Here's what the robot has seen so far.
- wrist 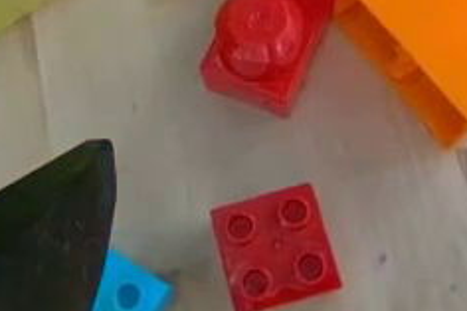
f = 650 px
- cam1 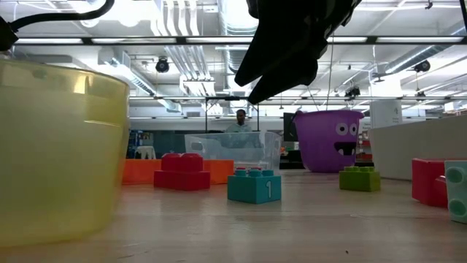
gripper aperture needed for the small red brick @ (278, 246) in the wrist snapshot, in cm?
3.1cm
